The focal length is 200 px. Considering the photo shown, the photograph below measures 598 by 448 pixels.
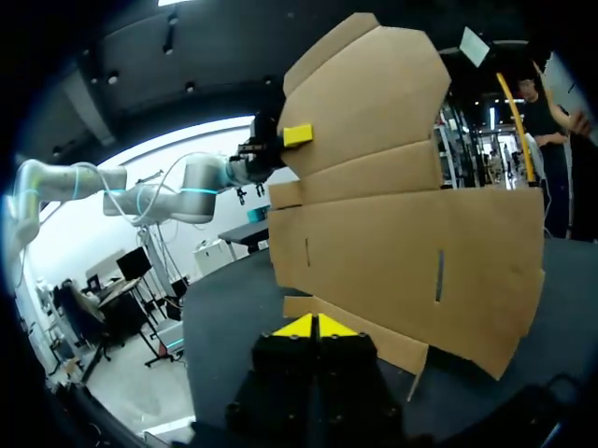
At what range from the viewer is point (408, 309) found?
6.46 inches

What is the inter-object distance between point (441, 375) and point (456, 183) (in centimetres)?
275.5

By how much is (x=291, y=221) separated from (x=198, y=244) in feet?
9.683

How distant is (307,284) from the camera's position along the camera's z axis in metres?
0.297

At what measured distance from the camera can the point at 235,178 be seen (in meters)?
0.426

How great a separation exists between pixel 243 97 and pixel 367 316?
391.7 centimetres

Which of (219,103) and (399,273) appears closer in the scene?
(399,273)

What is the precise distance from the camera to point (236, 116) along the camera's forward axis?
2.529 meters

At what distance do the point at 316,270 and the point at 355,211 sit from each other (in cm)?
11.0

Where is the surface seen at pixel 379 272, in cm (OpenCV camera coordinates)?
(6.7, 3.3, 18.7)

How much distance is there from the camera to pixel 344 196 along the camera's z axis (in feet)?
0.694

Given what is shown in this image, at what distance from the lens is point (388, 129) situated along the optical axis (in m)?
0.146

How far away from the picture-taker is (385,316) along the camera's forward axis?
18.8 centimetres

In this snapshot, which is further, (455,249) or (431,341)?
(431,341)

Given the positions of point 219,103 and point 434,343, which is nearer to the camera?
point 434,343

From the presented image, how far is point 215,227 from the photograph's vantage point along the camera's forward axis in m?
2.837

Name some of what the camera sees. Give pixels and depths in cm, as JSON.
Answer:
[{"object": "blank", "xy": [402, 243], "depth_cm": 16.1}]

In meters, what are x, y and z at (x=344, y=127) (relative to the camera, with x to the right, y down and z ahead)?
(0.034, -0.121, 0.184)
